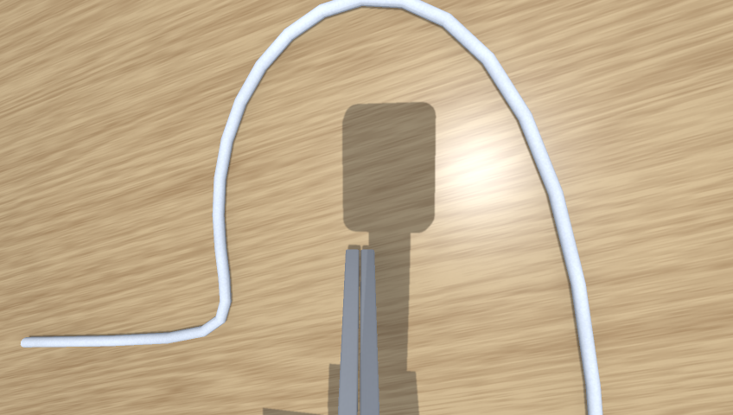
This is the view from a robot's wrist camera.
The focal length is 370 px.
In the left-right direction, how far is the surface at column 627, row 150 from the fingers (cm)? Use a full sentence. -> Laterally, the surface at column 627, row 150 lies away from the gripper tips by 8.9 cm to the right.
Should the end effector go left or right so it's aligned with the surface at column 621, row 17? Use a full sentence. -> From the hand's current position, the surface at column 621, row 17 is to the right.
Find the depth of the surface at column 621, row 17. Use cm. Use a full sentence. -> Seen from the camera, the surface at column 621, row 17 lies at a depth of 12.0 cm.
